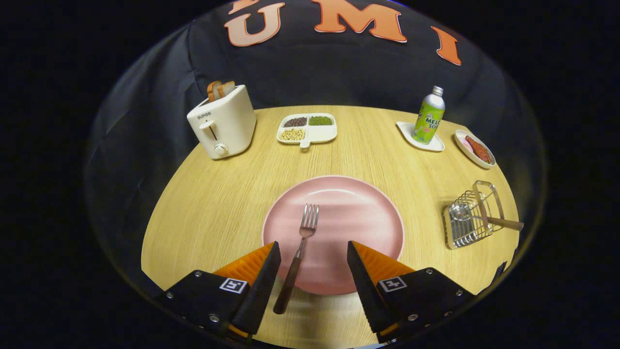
Prompt: How distant is the toaster at (223, 123) from the spot at (430, 117), in cm? Reply in plain English.
Response: roughly 49.3 cm

Prompt: How far does the soda bottle at (428, 116) sit from the spot at (249, 172), in cm? Reply in plain English.
Response: Around 46.4 cm, point to point.

Prompt: Depth to the round wooden table at (203, 213), please. I need it in cm. Reply in plain English.
Response: 27.1 cm from the camera.

Prompt: What's the depth to the pink plate at (358, 213), in cm? Reply in plain English.
Response: 24.9 cm or so.

